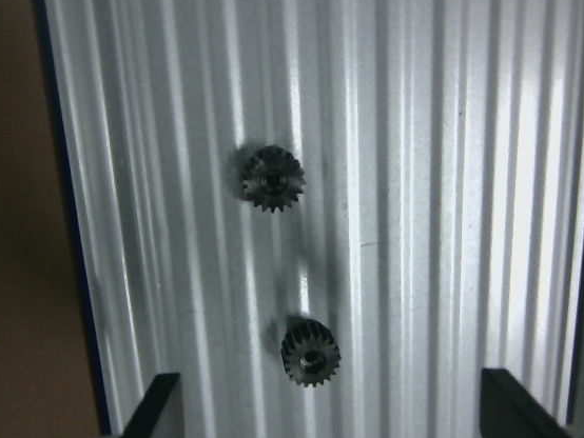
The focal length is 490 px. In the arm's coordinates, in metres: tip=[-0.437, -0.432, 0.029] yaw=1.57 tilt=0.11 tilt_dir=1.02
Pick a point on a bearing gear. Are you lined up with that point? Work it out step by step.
Bearing gear: pixel (309, 350)
Where the gripper would land: (317, 348)
Offset right in the image: about -0.003 m
Offset up in the image: about -0.001 m
Image right, in the arm's axes = (cos(yaw), sin(yaw)) = (cos(1.57), sin(1.57)) = (0.001, 1.000)
Image up, in the arm's axes = (-sin(yaw), cos(yaw)) = (-1.000, 0.001)
Move = offset right * image right + offset up * image up = -0.003 * (0.001, 1.000) + (-0.001) * (-1.000, 0.001) = (0.001, -0.003) m
Goal = tip + move = (-0.437, -0.432) + (0.001, -0.003) = (-0.436, -0.435) m
Distance to move = sqrt(0.001^2 + (-0.003)^2) = 0.003 m
Lined up (within 0.02 m)? 0.003 < 0.02, so yes
